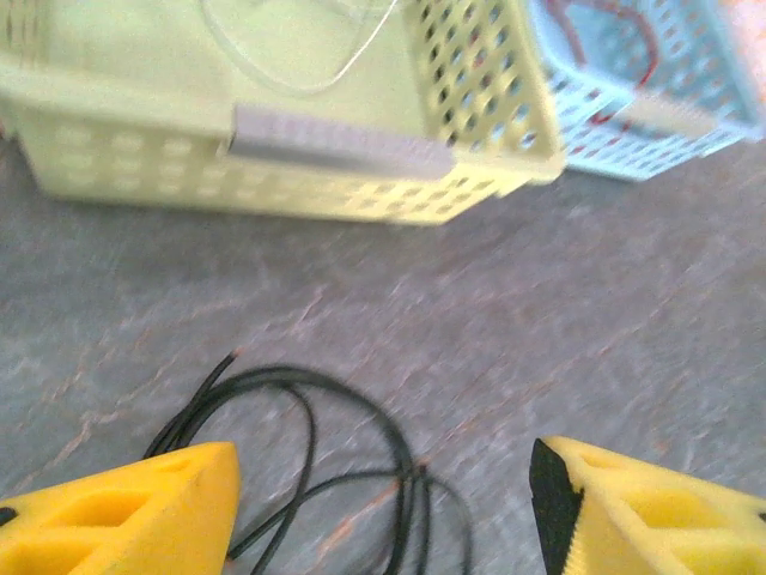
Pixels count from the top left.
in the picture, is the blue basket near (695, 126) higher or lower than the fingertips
Higher

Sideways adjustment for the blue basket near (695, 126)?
Right: 18.2cm

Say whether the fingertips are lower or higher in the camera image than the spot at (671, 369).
Lower

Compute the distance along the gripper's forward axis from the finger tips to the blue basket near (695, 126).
22.1cm

